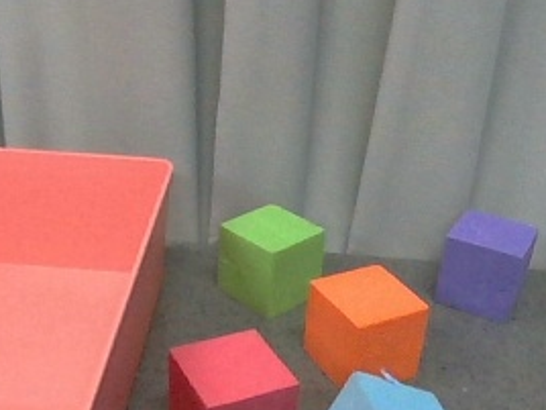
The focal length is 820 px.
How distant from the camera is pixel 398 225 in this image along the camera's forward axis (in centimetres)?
72.0

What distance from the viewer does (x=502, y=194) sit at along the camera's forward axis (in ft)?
2.361

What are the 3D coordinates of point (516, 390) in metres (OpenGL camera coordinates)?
(0.174, -0.132, -0.571)

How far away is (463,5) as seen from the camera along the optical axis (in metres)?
0.636

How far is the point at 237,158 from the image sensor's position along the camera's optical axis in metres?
0.698

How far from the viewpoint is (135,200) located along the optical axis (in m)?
0.648

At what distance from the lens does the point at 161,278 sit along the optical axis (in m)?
0.640

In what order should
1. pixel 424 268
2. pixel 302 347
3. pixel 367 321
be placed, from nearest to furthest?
pixel 367 321 → pixel 302 347 → pixel 424 268

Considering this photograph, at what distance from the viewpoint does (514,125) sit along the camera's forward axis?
0.694m

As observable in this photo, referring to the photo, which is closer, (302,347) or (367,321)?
(367,321)

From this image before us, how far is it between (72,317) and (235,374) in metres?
0.192

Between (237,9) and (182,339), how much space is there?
10.00 inches

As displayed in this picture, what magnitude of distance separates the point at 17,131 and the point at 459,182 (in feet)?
1.248

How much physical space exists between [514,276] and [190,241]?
0.282 metres

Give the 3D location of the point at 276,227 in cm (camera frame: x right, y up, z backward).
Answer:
(0.2, -1.9, -63.8)

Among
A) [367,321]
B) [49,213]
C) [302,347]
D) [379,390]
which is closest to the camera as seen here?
[379,390]

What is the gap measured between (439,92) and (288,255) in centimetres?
18.0

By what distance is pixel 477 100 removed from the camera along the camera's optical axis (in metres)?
0.670

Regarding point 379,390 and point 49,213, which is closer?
point 379,390

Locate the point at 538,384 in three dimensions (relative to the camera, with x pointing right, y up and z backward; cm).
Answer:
(19.2, -12.9, -57.8)

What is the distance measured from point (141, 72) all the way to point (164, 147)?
66 mm

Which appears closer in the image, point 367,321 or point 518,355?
point 367,321

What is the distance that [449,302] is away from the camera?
26.22 inches
